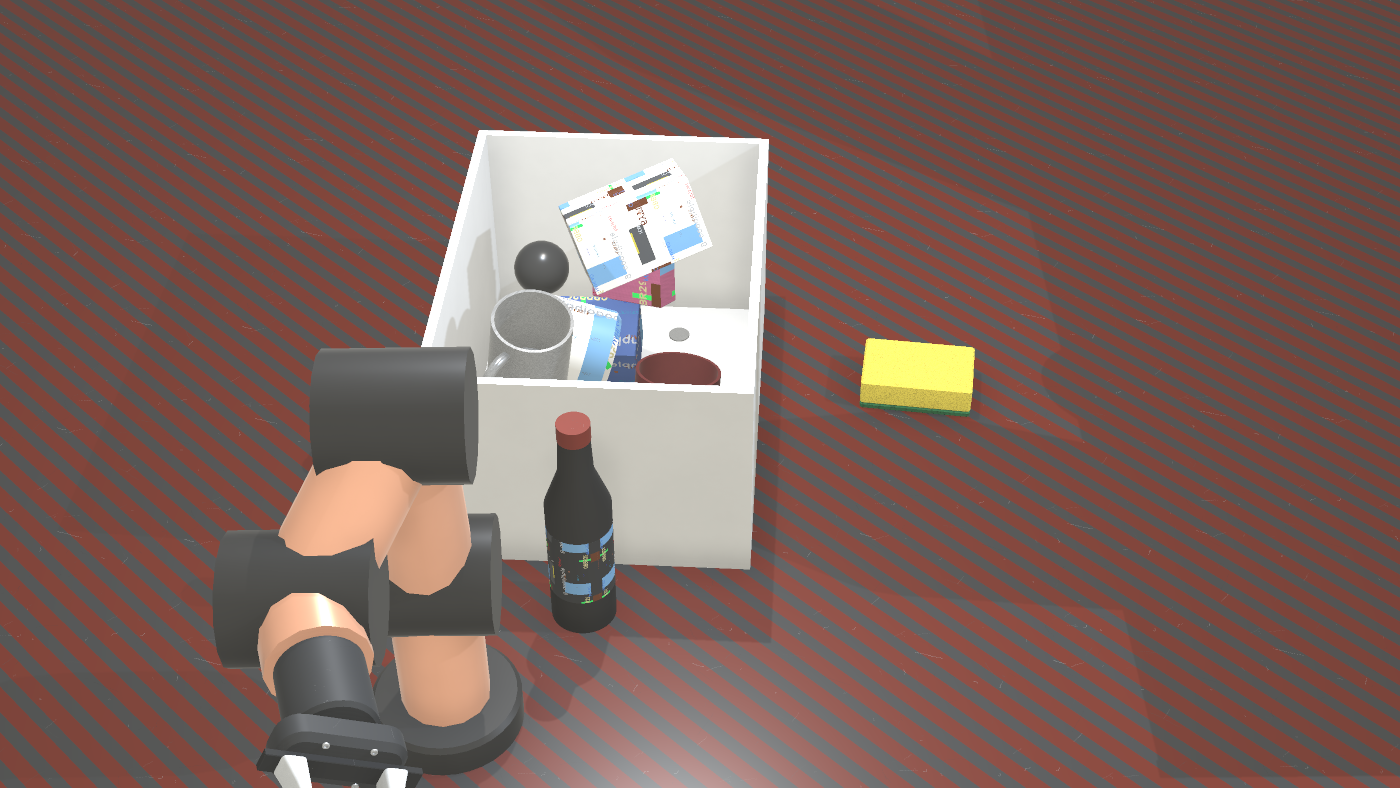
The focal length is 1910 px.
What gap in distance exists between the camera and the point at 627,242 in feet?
6.047

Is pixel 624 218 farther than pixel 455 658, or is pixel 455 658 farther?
pixel 624 218

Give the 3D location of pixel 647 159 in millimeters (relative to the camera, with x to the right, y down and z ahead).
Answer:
(-54, -243, 1981)

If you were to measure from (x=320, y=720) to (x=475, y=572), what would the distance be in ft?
0.920

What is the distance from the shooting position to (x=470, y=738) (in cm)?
161.4

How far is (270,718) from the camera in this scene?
1.675m

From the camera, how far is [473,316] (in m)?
1.936

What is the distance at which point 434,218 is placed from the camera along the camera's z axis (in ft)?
7.344

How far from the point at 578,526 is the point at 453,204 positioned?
714mm

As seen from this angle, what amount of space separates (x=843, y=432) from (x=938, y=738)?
0.399 metres

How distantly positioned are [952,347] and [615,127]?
0.601 metres

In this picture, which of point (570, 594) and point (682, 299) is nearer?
point (570, 594)

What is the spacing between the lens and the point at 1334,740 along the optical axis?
1.654 meters

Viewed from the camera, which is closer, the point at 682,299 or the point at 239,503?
the point at 239,503

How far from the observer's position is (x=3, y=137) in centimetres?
237.0

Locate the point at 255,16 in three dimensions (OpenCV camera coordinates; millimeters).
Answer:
(-602, -511, 2592)

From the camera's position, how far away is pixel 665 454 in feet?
5.639
